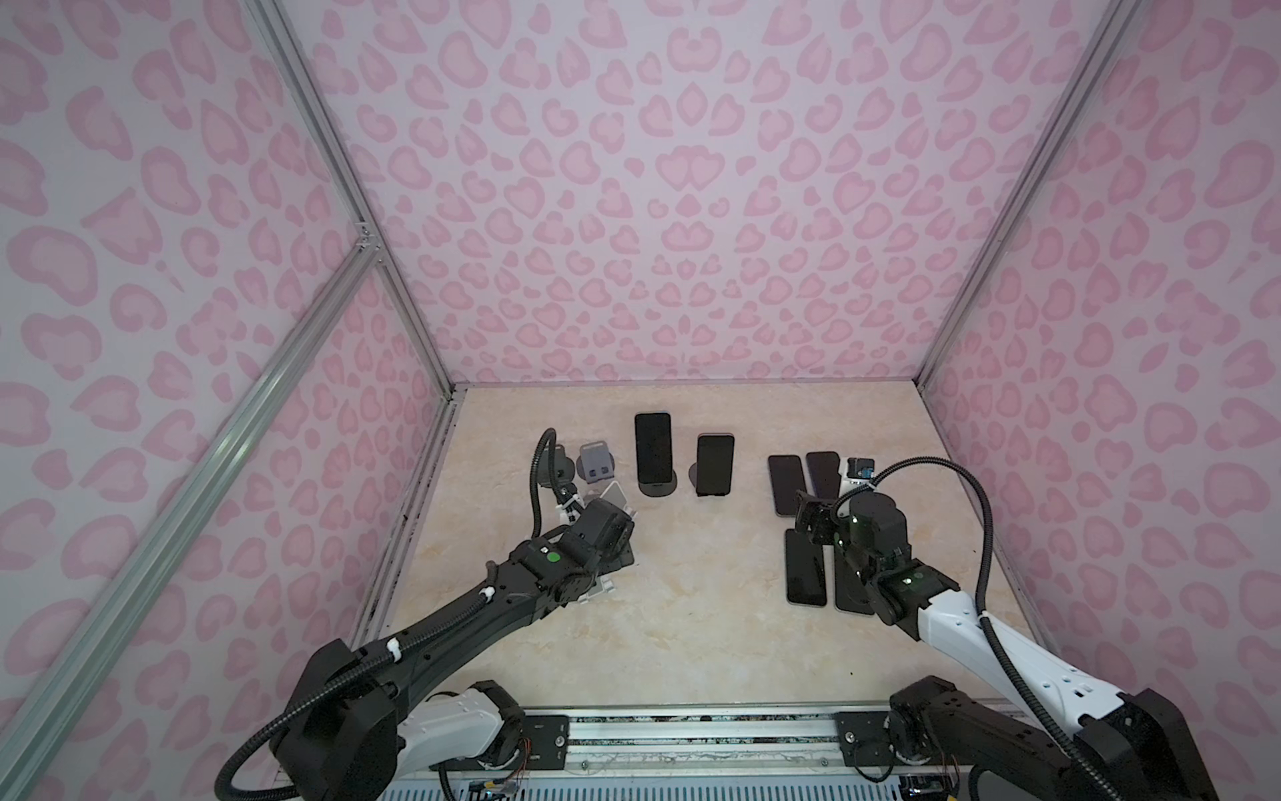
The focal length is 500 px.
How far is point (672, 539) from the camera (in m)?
0.969
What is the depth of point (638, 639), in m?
0.847
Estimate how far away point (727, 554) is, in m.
0.953
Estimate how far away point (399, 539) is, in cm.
101.4
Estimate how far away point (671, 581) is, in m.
0.915
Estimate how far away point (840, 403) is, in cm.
120.0
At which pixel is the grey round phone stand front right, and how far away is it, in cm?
(595, 463), 102.8 cm
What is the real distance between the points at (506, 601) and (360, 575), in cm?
57.7
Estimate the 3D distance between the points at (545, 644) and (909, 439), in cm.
87.8
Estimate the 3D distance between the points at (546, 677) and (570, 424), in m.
0.537
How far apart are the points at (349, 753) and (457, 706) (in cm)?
20.8
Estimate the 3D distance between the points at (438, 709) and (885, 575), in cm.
55.7
